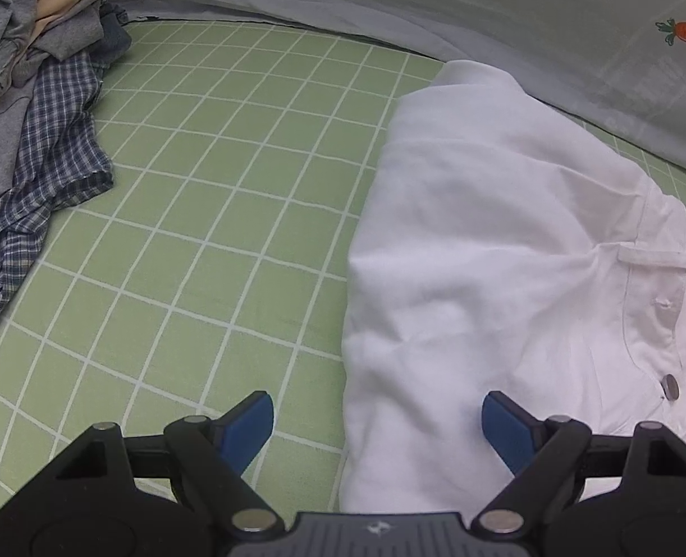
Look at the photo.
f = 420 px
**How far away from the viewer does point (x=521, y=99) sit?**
about 18.6 centimetres

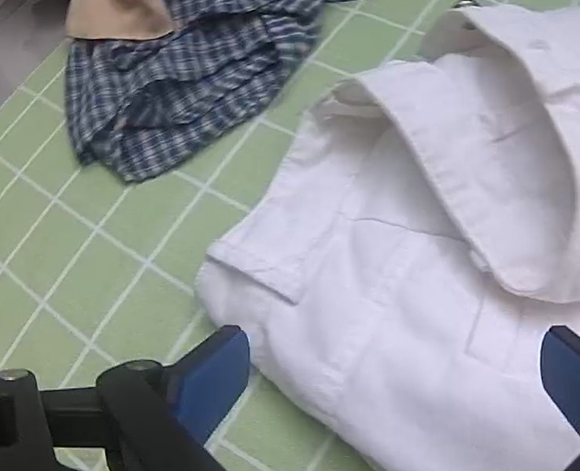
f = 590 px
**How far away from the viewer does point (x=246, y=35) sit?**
about 32.2 centimetres

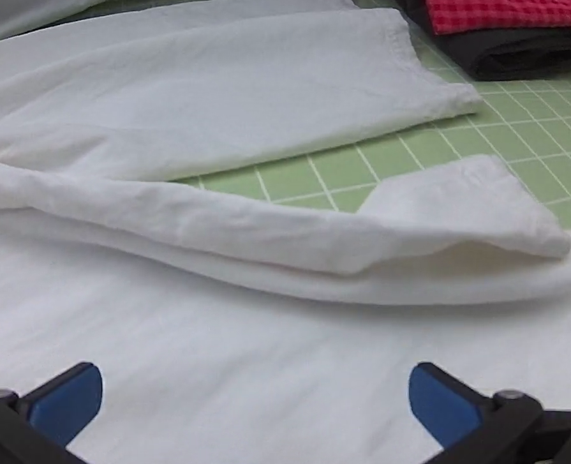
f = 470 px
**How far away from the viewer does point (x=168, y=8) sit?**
about 48.3 centimetres

